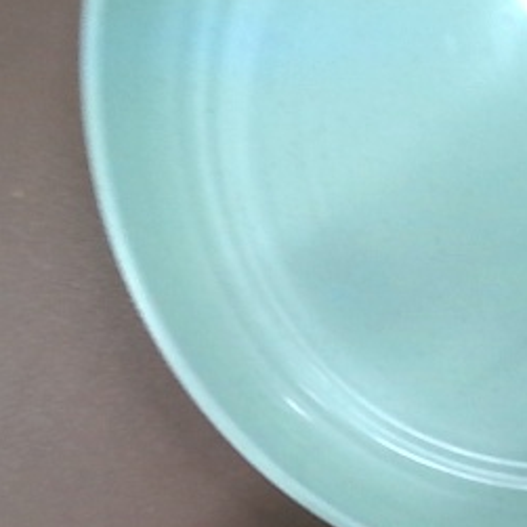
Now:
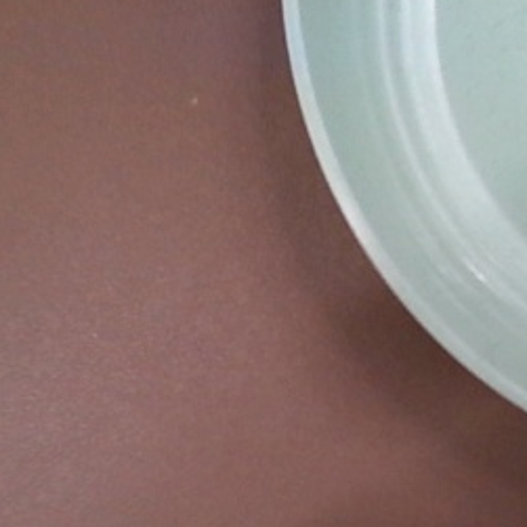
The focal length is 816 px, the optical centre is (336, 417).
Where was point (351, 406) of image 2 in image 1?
[180, 496]
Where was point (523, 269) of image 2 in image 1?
[340, 372]
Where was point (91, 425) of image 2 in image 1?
out of view
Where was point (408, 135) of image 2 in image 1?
[224, 243]
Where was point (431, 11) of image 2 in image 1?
[248, 119]
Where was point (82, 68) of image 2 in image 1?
out of view
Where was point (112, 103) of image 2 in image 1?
out of view
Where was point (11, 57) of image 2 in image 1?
out of view
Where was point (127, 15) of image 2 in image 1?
out of view
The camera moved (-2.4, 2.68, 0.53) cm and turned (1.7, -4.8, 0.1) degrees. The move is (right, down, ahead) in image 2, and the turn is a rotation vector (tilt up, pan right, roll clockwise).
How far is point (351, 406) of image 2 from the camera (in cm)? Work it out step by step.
Match in image 1: (180, 496)
Lens distortion: small
Corrected for the turn = (180, 496) rotated by (-1.7, 4.8, -0.1) degrees = (250, 520)
Disparity in y = 520 - 406 = 114 px
Pixels from centre = 520 - 417 = 103 px
Depth = (focal length · move down - pixels from centre · move ahead) / disparity = (816 · 2.68 - 103 · 0.53) / 114 = (2186.88 - 54.59) / 114 = 2132.29 / 114 = 18.7 cm
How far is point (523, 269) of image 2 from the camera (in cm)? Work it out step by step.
Match in image 1: (340, 372)
Lens distortion: small
Corrected for the turn = (340, 372) rotated by (-1.7, 4.8, -0.1) degrees = (408, 396)
Disparity in y = 396 - 269 = 127 px
Pixels from centre = 396 - 417 = -21 px
Depth = (focal length · move down - pixels from centre · move ahead) / disparity = (816 · 2.68 - (-21) · 0.53) / 127 = (2186.88 - (-11.13)) / 127 = 2198.01 / 127 = 17.3 cm
